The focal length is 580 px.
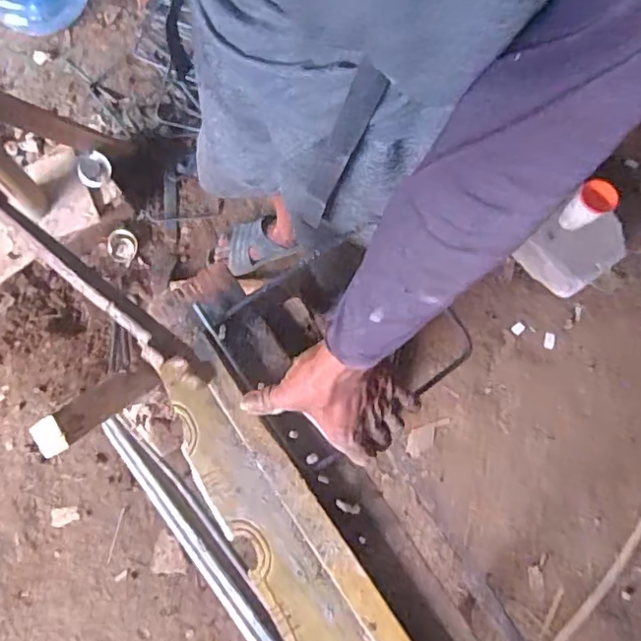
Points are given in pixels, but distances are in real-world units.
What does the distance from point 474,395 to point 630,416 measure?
1.175 ft

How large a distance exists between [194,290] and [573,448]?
1.16 m

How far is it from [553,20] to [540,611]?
1.34 m

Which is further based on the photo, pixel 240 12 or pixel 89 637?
pixel 89 637

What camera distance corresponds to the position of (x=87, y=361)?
1.24 m

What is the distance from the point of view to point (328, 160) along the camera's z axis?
0.53 meters

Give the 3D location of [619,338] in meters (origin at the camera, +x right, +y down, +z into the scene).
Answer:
(0.717, 0.039, 1.550)

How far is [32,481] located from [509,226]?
1.19 metres

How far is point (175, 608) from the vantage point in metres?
1.19

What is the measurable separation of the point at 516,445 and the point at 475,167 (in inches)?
47.29

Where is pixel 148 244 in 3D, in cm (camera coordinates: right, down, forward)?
(-43.8, -19.2, 140.9)

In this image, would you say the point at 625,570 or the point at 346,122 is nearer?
the point at 346,122

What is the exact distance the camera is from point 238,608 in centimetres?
71.0

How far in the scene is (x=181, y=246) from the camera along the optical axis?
4.703ft

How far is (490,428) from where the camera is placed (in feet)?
4.75

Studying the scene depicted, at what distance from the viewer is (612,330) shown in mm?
1554

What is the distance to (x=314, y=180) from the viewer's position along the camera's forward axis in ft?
1.89

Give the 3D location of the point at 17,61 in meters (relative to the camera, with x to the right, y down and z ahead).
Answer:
(-0.848, -0.724, 1.492)

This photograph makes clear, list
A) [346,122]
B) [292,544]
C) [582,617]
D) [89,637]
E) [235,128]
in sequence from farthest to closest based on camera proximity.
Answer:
[582,617]
[89,637]
[235,128]
[292,544]
[346,122]

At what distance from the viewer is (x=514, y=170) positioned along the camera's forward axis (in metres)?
0.33

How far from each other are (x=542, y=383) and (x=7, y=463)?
48.72 inches

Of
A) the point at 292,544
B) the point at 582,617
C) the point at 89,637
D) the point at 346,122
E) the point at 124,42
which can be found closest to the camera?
the point at 346,122

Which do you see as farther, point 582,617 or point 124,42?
point 124,42
